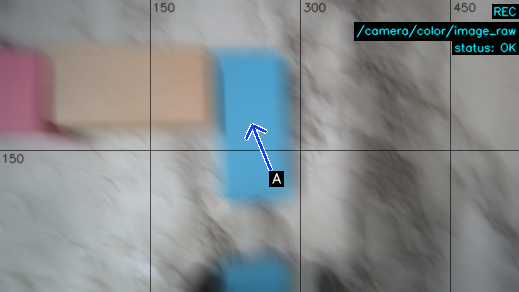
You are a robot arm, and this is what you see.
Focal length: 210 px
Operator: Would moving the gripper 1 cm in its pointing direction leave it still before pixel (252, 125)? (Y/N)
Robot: Y
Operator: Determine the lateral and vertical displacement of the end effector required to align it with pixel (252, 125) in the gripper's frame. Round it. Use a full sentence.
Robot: In the wrist camera view, aligning the jaws with pixel (252, 125) takes a move of 0 cm to the left and 6 cm up.
